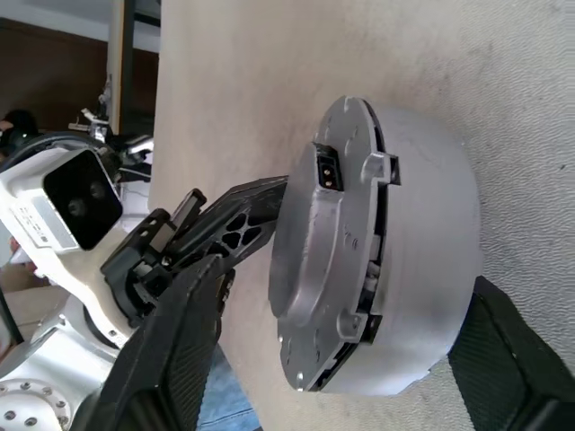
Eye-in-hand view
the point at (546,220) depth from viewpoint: 94 millimetres
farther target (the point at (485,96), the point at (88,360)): The point at (88,360)
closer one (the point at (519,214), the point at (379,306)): The point at (379,306)
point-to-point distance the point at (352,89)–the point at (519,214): 91 millimetres
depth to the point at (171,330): 70 millimetres
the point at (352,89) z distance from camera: 161 millimetres
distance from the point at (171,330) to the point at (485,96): 109 millimetres
